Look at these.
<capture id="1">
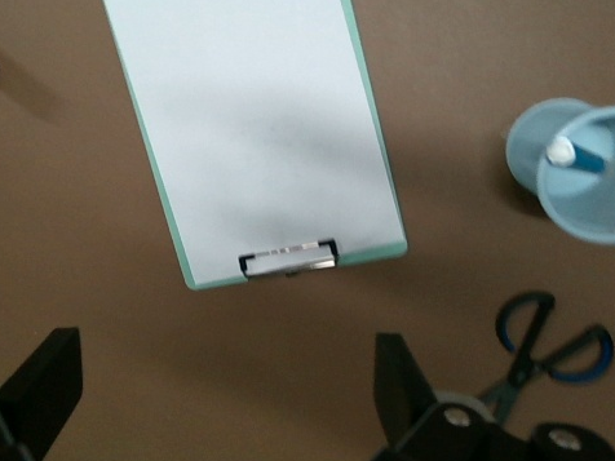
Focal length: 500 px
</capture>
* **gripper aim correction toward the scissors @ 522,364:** Right: 24.4 centimetres, then down: 15.4 centimetres
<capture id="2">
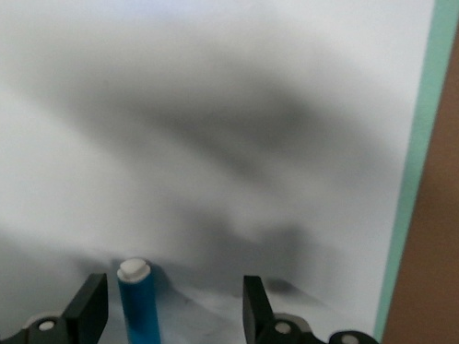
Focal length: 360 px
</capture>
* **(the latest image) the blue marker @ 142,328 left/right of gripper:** Left
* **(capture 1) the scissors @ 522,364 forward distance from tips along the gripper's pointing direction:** 26.3 centimetres
